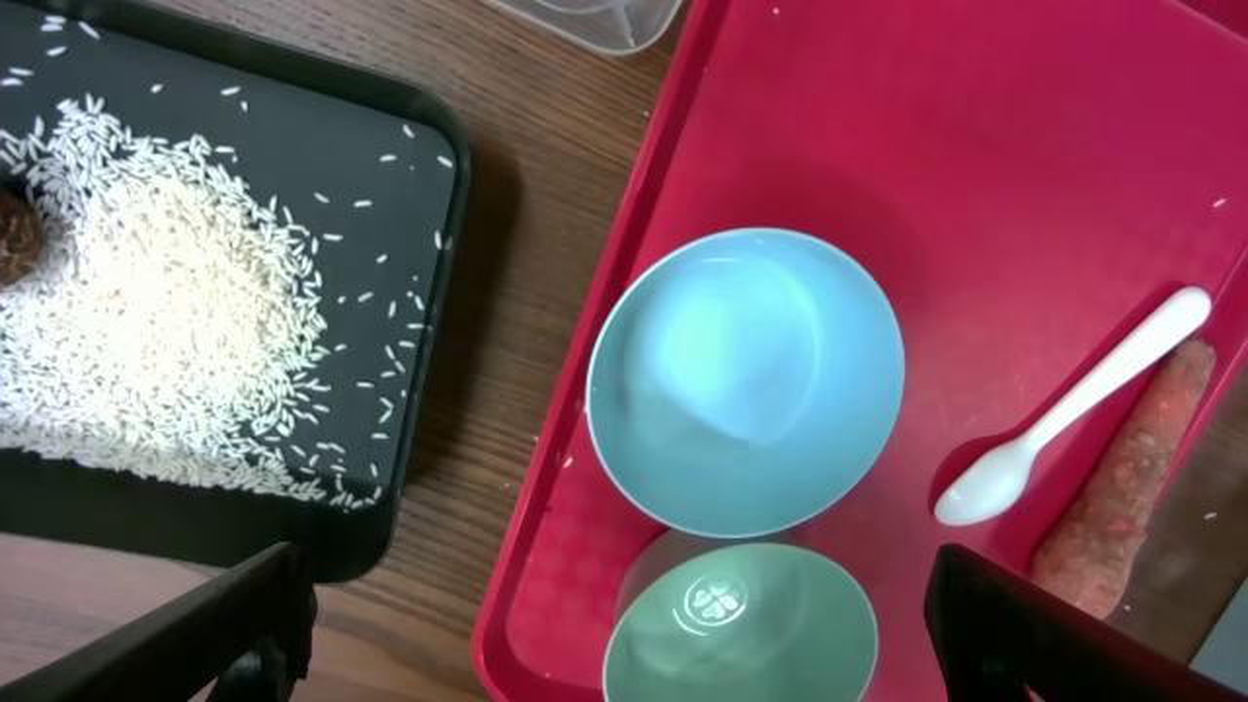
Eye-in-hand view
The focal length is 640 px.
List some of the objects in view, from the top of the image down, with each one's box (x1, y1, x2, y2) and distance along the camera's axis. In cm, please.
- red tray: [474, 0, 1248, 702]; 27.2 cm
- black tray: [0, 0, 470, 581]; 24.4 cm
- white rice pile: [0, 96, 328, 499]; 23.8 cm
- light blue bowl: [587, 228, 905, 538]; 27.9 cm
- white plastic spoon: [934, 287, 1211, 526]; 30.1 cm
- brown sausage: [1032, 339, 1215, 618]; 29.6 cm
- green bowl: [603, 542, 878, 702]; 31.6 cm

